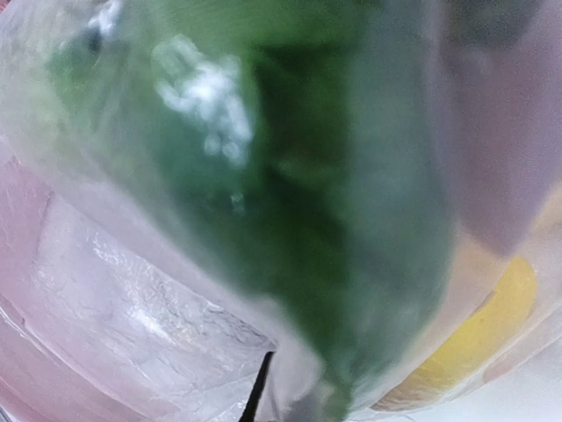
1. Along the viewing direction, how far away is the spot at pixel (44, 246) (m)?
Its depth is about 0.184 m.
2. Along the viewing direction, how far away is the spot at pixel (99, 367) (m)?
Its depth is about 0.157 m.
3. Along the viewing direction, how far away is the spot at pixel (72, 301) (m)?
Its depth is about 0.170 m.
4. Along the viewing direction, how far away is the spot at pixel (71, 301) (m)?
Its depth is about 0.170 m.
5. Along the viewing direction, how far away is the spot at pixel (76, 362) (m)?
Its depth is about 0.163 m.
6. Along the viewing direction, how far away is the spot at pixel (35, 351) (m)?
Its depth is about 0.175 m.
